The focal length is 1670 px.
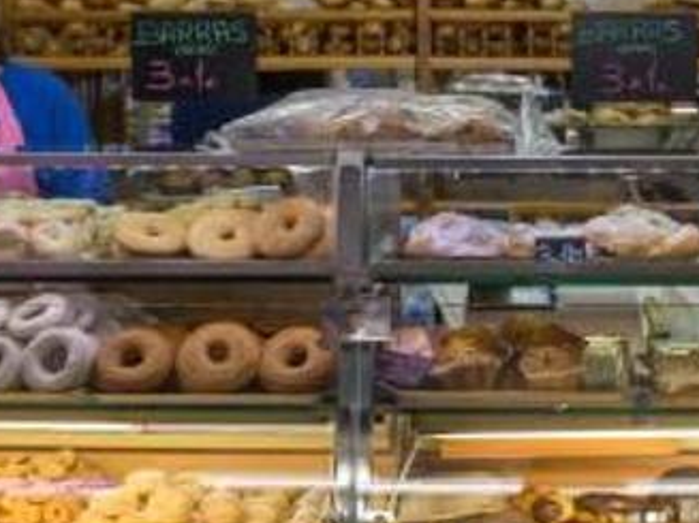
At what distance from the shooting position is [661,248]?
2510 millimetres

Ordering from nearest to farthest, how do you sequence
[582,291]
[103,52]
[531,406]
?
[531,406]
[582,291]
[103,52]

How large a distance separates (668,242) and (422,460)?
542 millimetres

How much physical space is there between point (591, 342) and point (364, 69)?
9.25 ft

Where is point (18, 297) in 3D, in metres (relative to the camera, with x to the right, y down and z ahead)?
(-0.52, 0.06, 2.73)

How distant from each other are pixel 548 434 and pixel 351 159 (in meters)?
0.56

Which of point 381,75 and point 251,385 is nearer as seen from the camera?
point 251,385

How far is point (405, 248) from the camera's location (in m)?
2.52

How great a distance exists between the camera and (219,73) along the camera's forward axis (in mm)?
3938

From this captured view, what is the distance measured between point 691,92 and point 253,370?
1587mm

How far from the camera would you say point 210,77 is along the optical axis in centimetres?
395

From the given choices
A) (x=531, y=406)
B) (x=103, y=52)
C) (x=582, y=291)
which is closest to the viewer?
(x=531, y=406)

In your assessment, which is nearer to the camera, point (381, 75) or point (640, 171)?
point (640, 171)

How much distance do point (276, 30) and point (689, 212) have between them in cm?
270

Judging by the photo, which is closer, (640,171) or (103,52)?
(640,171)

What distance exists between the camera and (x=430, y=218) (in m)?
2.62

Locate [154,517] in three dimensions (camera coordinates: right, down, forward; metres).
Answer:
(-0.32, 0.42, 2.79)

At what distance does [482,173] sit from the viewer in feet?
8.31

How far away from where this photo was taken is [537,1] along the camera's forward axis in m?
5.19

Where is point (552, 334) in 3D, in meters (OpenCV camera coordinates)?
(0.33, 0.12, 2.70)

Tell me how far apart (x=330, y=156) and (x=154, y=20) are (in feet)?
4.79

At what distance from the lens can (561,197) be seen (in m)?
2.92

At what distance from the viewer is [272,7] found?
5.19 meters
